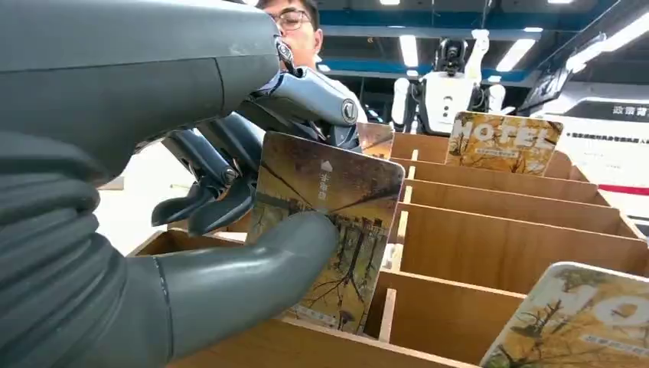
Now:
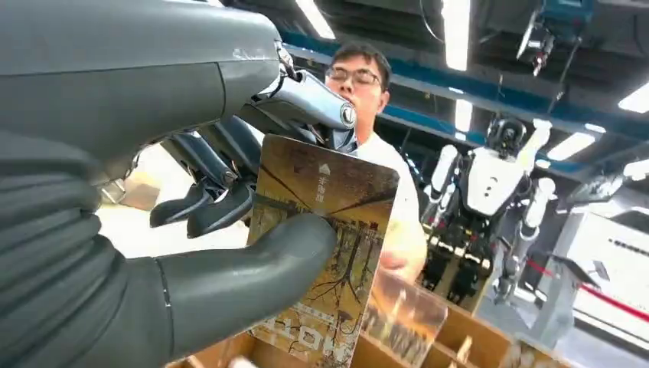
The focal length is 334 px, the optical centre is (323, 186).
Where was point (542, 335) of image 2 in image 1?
hidden
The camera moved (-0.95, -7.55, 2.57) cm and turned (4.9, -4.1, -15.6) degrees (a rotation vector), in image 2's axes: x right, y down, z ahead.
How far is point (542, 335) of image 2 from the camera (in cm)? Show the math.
Same point in image 1: hidden, so can't triangulate
Depth ≈ 275.2 cm
